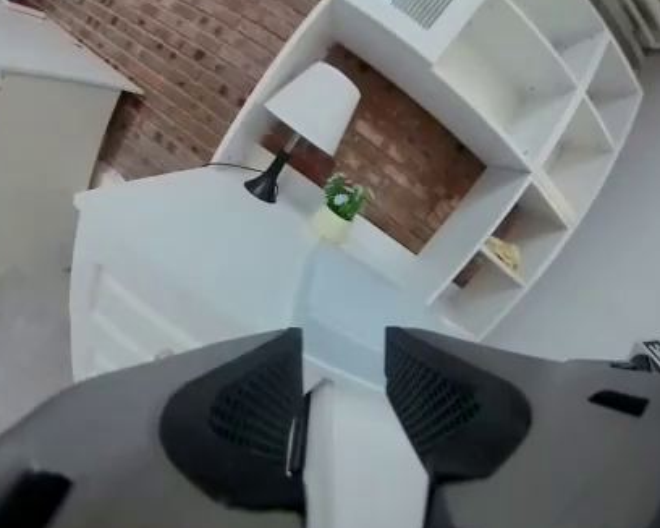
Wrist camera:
Give me the range from the camera to the spot at 334,78.
=> 43.4 centimeters
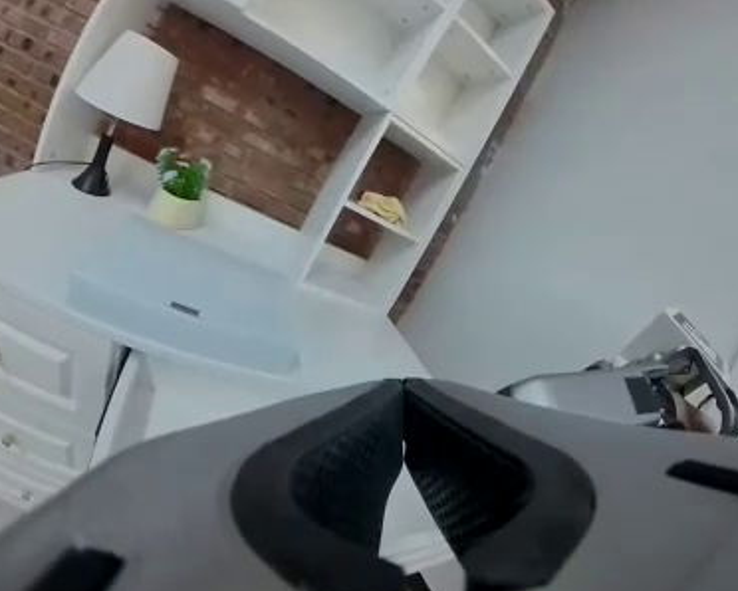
Give me the range from the camera to the spot at 433,4.
=> 53.3 centimeters
